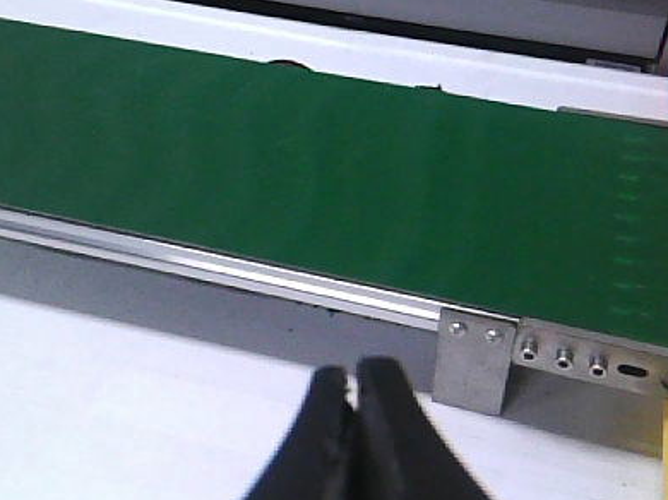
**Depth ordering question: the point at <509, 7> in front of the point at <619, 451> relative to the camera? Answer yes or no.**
No.

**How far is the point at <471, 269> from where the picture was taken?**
About 37.7 centimeters.

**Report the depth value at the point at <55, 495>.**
About 38.4 centimeters.

